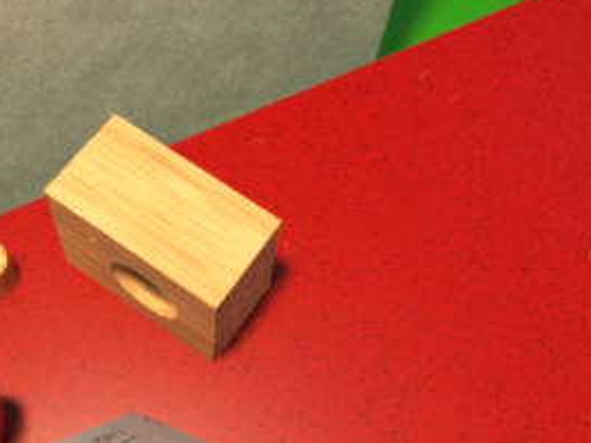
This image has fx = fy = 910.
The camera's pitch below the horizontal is 64 deg.
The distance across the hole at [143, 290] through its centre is 3.6 cm.
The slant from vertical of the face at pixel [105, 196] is 90 deg.
